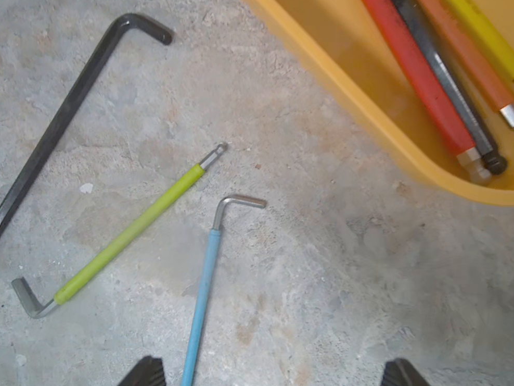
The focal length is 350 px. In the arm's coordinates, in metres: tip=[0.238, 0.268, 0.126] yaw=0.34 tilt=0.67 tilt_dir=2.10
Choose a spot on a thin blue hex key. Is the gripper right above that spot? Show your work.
Thin blue hex key: at (198, 319)
Where the gripper would land: (306, 299)
Error right in the image: about -0.065 m
Error up in the image: about -0.012 m
Image right, in the arm's axes = (cos(yaw), sin(yaw)) = (cos(0.34), sin(0.34)) = (0.943, 0.333)
Image up, in the arm's axes = (-sin(yaw), cos(yaw)) = (-0.333, 0.943)
Move = error right * image right + error up * image up = -0.065 * (0.943, 0.333) + (-0.012) * (-0.333, 0.943) = (-0.057, -0.033) m
Goal = tip + move = (0.238, 0.268) + (-0.057, -0.033) = (0.181, 0.235) m
Length of the move = sqrt((-0.057)^2 + (-0.033)^2) = 0.066 m
Lined up (within 0.02 m)? 0.066 >= 0.02, so no
